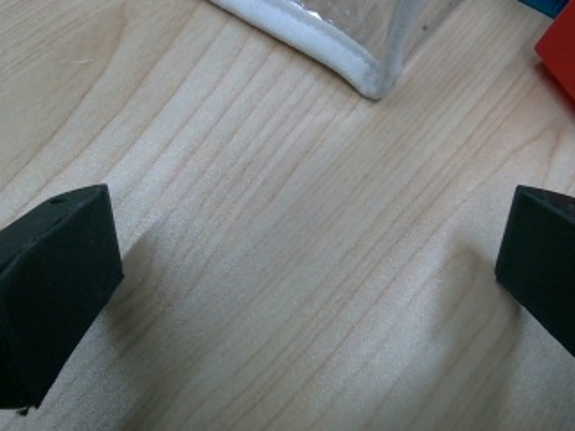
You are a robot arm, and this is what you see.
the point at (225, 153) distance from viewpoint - 11 cm
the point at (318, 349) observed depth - 9 cm
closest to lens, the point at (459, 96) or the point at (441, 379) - The point at (441, 379)
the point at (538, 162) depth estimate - 11 cm
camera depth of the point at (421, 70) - 12 cm
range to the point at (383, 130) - 11 cm
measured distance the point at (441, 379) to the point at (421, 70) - 9 cm
